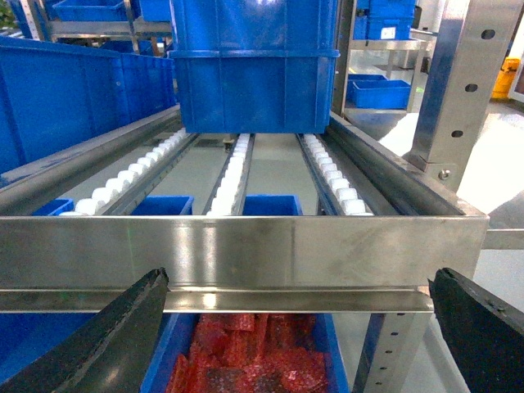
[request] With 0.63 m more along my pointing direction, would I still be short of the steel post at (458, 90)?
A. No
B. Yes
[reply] A
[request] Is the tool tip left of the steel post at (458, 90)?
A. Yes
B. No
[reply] A
